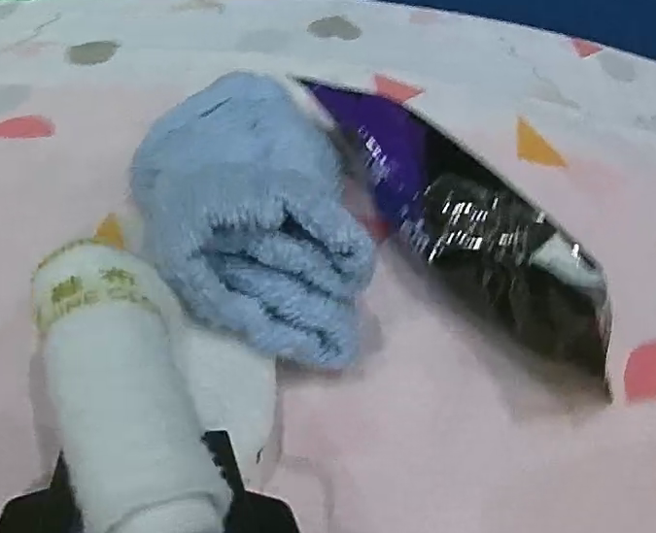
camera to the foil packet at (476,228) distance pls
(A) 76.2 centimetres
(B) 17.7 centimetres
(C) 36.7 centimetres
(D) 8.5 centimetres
B
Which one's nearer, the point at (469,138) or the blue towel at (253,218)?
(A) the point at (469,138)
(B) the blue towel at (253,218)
B
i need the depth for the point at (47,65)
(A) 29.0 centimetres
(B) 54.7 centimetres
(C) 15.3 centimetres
A
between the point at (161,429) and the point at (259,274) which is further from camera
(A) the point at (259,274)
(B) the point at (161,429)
A
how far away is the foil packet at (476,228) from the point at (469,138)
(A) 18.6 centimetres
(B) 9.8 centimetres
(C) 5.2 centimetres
B
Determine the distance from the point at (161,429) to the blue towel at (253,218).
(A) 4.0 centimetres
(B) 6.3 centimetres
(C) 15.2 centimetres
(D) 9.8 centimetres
B
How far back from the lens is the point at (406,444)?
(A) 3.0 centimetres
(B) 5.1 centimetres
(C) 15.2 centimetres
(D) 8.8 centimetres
C
